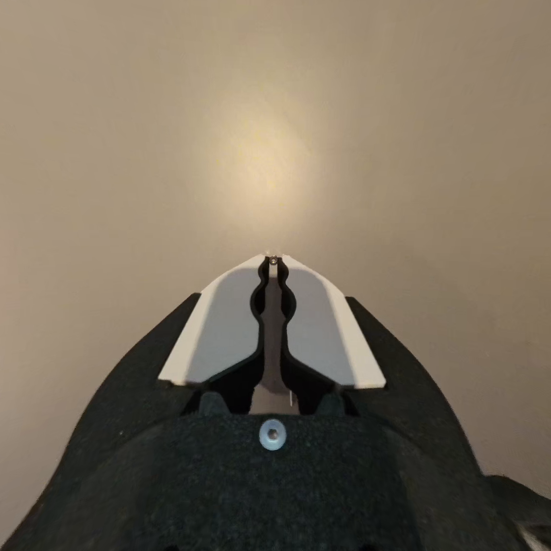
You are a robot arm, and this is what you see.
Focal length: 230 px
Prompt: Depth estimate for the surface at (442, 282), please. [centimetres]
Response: About 15.5 centimetres

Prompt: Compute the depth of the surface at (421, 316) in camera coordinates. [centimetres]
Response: About 15.9 centimetres

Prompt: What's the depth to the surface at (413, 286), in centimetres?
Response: About 15.5 centimetres

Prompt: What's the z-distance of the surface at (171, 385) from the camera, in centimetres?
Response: About 6.2 centimetres

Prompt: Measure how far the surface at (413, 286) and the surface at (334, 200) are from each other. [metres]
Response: About 0.079 metres

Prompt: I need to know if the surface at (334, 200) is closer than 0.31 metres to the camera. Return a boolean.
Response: True

